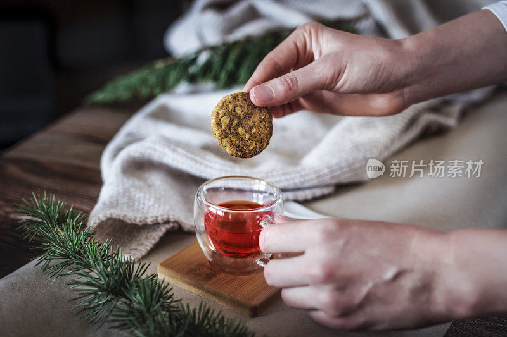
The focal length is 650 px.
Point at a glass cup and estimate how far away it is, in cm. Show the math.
Location: (234, 220)
Edge pixels: (225, 269), (243, 177)
Apparent span = √((243 - 225)² + (269 - 177)²) = 94 px
Actual span ≈ 7.5 cm
Depth = focal length × actual span / apparent span = 650 × 7.5 / 94 = 51.9 cm
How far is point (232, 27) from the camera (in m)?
0.892
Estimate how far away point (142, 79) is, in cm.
83.6
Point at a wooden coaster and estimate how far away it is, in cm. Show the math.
Location: (218, 282)
Edge pixels: (161, 262), (273, 302)
Apparent span = √((273 - 161)² + (302 - 262)²) = 119 px
Actual span ≈ 9.1 cm
Depth = focal length × actual span / apparent span = 650 × 9.1 / 119 = 49.7 cm
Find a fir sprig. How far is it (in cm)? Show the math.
Location: (200, 68)
Edge pixels: (84, 100), (362, 17)
Apparent span = √((362 - 84)² + (100 - 17)²) = 290 px
Actual span ≈ 35.9 cm
Depth = focal length × actual span / apparent span = 650 × 35.9 / 290 = 80.5 cm
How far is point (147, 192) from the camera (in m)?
0.595
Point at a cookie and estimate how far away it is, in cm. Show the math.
Location: (241, 125)
Edge pixels: (222, 98), (260, 152)
Apparent span = √((260 - 222)² + (152 - 98)²) = 66 px
Actual span ≈ 5.3 cm
Depth = focal length × actual span / apparent span = 650 × 5.3 / 66 = 52.2 cm
